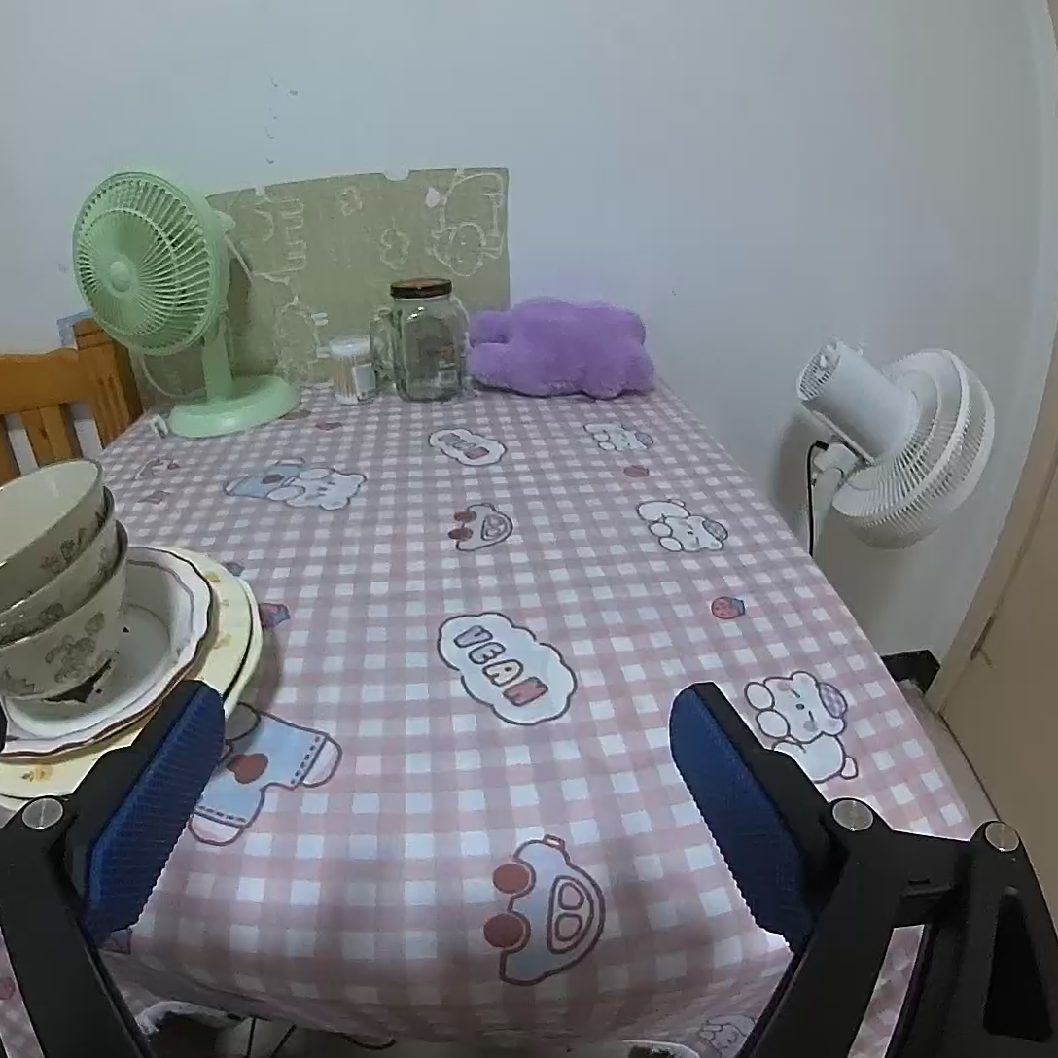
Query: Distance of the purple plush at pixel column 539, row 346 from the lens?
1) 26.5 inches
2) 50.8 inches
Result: 1) 26.5 inches
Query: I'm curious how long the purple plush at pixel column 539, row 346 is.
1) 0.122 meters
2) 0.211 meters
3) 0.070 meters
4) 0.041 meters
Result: 2) 0.211 meters
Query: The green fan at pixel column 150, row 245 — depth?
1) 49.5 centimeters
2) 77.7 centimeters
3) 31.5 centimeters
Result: 1) 49.5 centimeters
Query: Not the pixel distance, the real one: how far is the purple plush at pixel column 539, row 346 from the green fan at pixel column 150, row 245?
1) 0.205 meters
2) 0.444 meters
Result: 2) 0.444 meters
